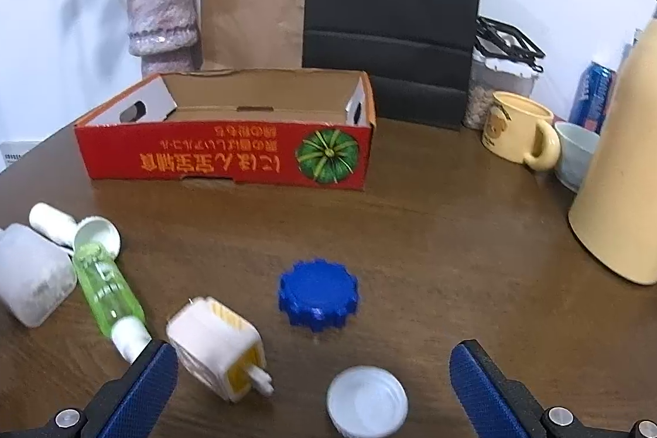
<question>Would you mind estimating how wide the blue gear-shaped cap is?</question>
<answer>Looks like 5.0 cm.</answer>
<question>Depth reading at the red cardboard box?</question>
<answer>It's 30.9 cm away.</answer>
<question>The yellow mug or the blue gear-shaped cap: which one is nearer the camera?</question>
<answer>The blue gear-shaped cap is nearer.</answer>
